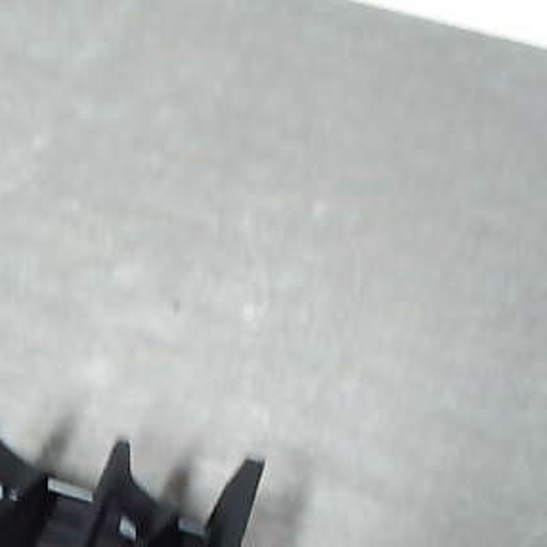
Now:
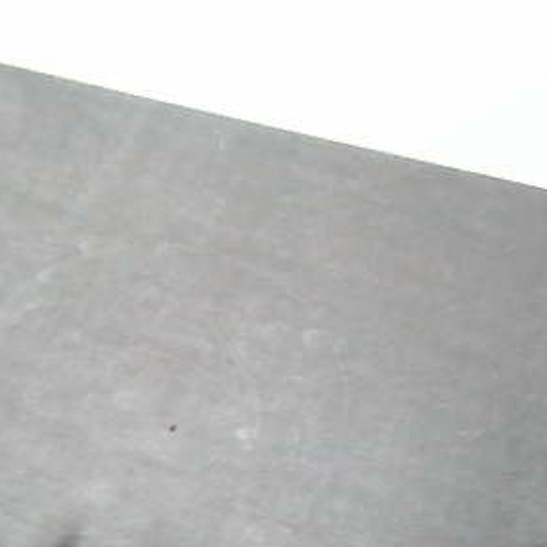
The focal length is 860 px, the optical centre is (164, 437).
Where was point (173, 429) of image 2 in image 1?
[176, 306]
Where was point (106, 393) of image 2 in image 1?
[106, 268]
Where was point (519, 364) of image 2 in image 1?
[541, 240]
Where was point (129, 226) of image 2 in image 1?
[130, 89]
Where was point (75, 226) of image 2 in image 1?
[73, 88]
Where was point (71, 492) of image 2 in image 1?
[71, 371]
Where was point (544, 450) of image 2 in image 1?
out of view
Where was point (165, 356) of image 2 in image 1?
[169, 230]
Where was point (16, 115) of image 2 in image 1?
out of view
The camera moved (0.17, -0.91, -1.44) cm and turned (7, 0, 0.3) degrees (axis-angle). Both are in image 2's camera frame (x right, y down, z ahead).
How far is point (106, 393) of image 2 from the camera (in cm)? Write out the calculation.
In image 1: (106, 268)
Lens distortion: small
With the camera's turn undone = (106, 268) rotated by (-7, 0, -0.3) degrees = (106, 375)
Parallax in y = 375 − 393 = -18 px
Pixels from centre = 375 − 437 = -62 px
Depth = (focal length × move down − pixels from centre × move ahead) / parallax = (860 × (-0.91) − (-62) × (-1.44)) / (-18) = (-782.6 − 89.28) / (-18) = -871.88 / (-18) = 48.4 cm
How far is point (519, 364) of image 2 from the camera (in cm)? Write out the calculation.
In image 1: (541, 240)
Lens distortion: small
With the camera's turn undone = (541, 240) rotated by (-7, 0, -0.3) degrees = (533, 346)
Parallax in y = 346 − 364 = -18 px
Pixels from centre = 346 − 437 = -91 px
Depth = (focal length × move down − pixels from centre × move ahead) / parallax = (860 × (-0.91) − (-91) × (-1.44)) / (-18) = (-782.6 − 131.04) / (-18) = -913.64 / (-18) = 50.8 cm
